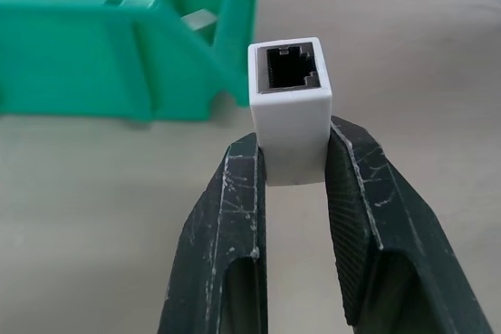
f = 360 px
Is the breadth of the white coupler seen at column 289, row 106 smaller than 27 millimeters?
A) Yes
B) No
A

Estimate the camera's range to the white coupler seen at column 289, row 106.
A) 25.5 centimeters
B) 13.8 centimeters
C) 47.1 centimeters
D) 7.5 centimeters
D

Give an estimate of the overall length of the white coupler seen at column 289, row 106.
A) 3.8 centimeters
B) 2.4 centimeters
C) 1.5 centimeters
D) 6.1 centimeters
A

